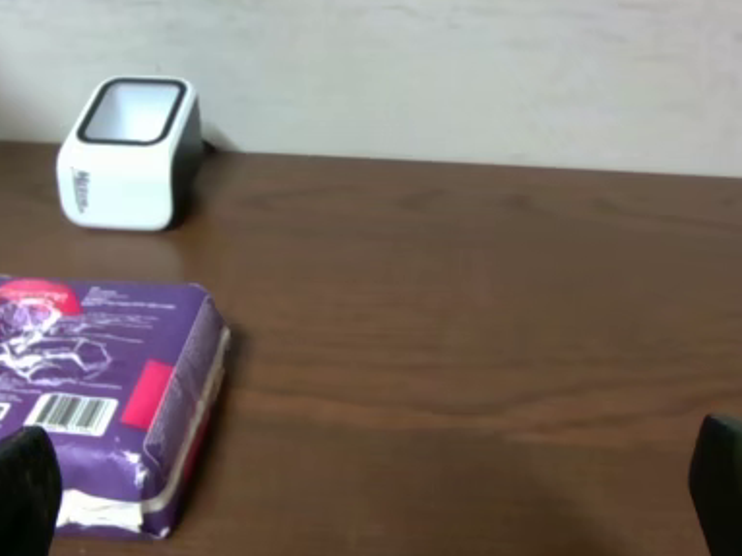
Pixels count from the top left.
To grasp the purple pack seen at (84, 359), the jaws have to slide left.
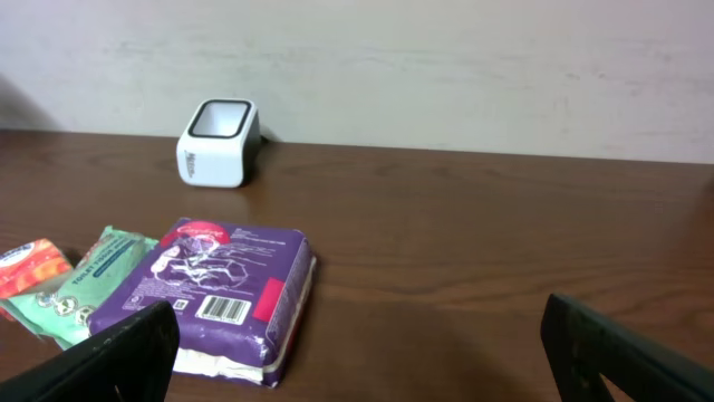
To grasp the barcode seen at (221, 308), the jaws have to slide left.
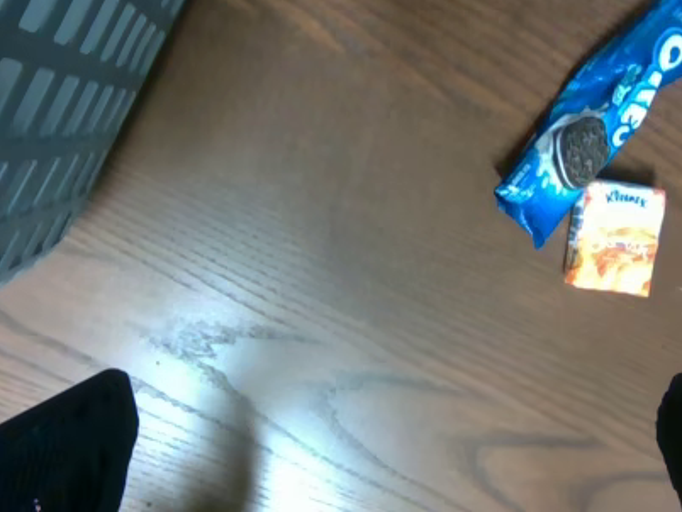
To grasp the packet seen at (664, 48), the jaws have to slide right.
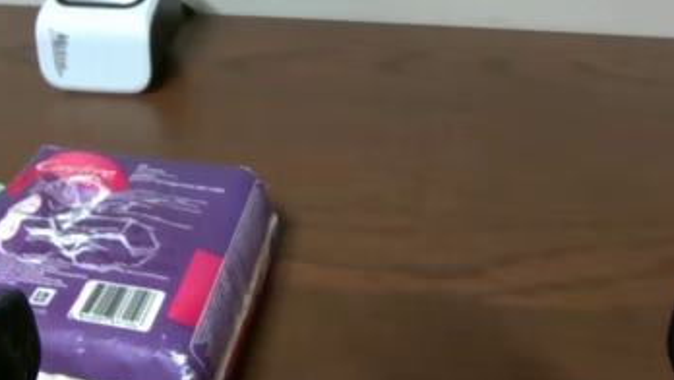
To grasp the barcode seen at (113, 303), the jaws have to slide left.
